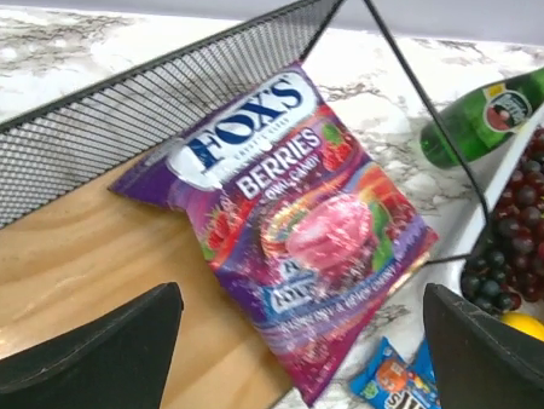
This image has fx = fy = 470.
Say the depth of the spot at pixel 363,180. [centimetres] I'd say 26.7 cm.
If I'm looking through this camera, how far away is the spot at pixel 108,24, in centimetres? 46.5 cm from the camera.
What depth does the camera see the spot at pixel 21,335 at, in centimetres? The depth is 22.4 cm.
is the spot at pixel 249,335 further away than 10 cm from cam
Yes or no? Yes.
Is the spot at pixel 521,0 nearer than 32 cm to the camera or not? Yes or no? No.
